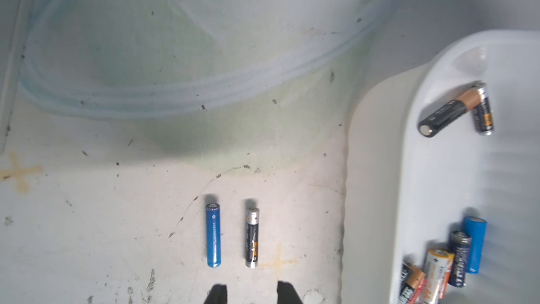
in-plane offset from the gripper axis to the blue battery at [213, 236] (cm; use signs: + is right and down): (-2.8, 2.9)
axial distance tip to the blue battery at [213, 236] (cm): 5.5
